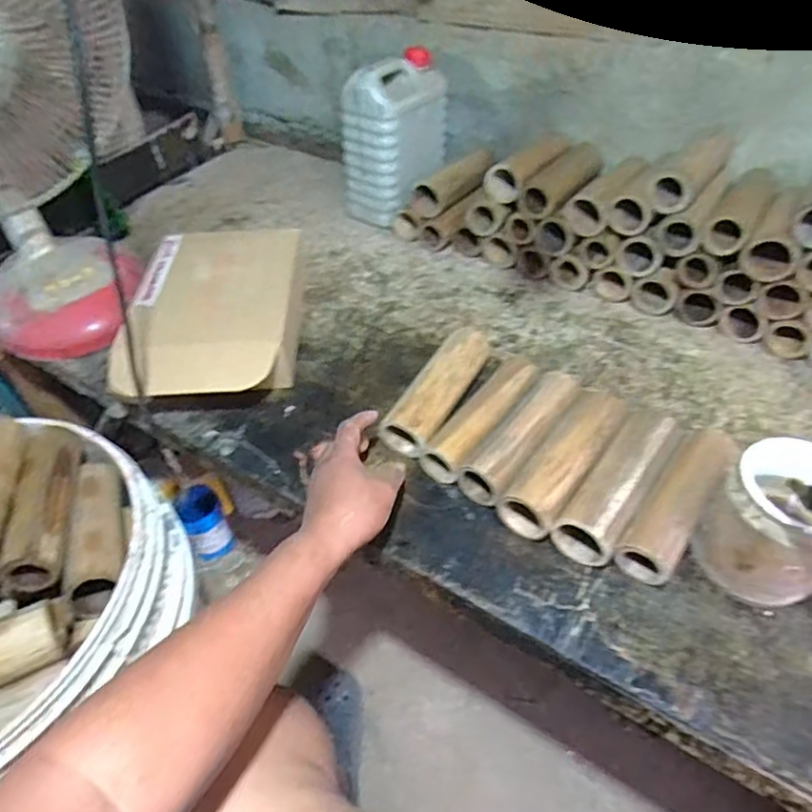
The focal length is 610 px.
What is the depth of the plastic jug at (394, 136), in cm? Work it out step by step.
Edges: (388, 57), (388, 227)
Actual size ~ 27.6 cm
Apparent size = 227 - 57 = 170 px
Depth = focal length * actual size / apparent size = 610 * 27.6 / 170 = 99.0 cm
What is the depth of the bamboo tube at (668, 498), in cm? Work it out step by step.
Edges: (713, 430), (634, 579)
Actual size ~ 16.2 cm
Apparent size = sqrt((713 - 634)**2 + (579 - 430)**2) = 169 px
Depth = focal length * actual size / apparent size = 610 * 16.2 / 169 = 58.5 cm
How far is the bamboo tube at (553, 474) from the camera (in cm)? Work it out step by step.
Edges: (607, 391), (513, 532)
Actual size ~ 17.6 cm
Apparent size = sqrt((607 - 513)**2 + (532 - 391)**2) = 169 px
Depth = focal length * actual size / apparent size = 610 * 17.6 / 169 = 63.5 cm
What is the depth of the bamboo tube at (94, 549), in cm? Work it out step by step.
Edges: (108, 464), (86, 617)
Actual size ~ 15.8 cm
Apparent size = sqrt((108 - 86)**2 + (617 - 464)**2) = 155 px
Depth = focal length * actual size / apparent size = 610 * 15.8 / 155 = 62.2 cm
